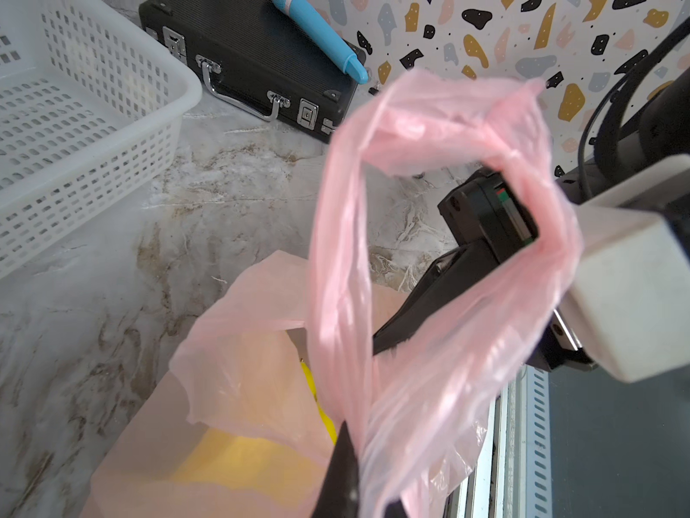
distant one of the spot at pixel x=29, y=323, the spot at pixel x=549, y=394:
the spot at pixel x=549, y=394
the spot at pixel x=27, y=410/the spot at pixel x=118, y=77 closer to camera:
the spot at pixel x=27, y=410
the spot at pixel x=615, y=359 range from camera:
67 mm
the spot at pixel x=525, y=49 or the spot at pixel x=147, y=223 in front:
the spot at pixel x=147, y=223
